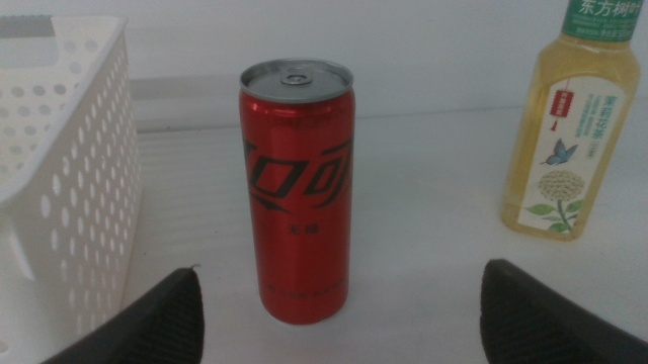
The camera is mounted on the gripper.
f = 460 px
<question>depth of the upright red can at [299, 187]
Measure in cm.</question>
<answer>21.2 centimeters</answer>
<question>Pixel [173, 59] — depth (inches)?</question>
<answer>18.4 inches</answer>
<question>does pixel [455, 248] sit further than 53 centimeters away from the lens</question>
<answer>no</answer>
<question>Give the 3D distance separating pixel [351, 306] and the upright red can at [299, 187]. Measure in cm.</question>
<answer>11.3 centimeters</answer>
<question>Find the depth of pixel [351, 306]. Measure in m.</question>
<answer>0.290 meters</answer>
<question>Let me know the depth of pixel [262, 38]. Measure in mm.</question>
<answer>471 millimeters</answer>
